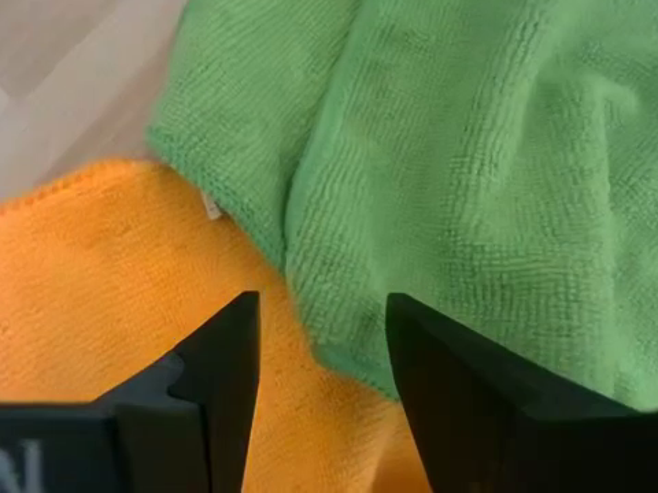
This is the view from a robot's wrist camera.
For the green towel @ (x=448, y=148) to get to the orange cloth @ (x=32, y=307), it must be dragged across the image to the left.
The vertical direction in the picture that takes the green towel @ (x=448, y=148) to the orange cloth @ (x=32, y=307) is down.
